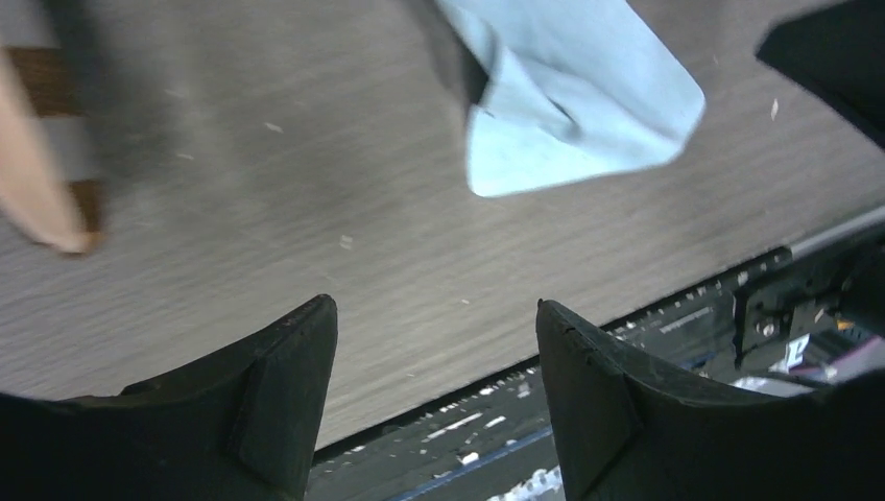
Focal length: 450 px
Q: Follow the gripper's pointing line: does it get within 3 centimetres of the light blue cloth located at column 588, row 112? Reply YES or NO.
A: NO
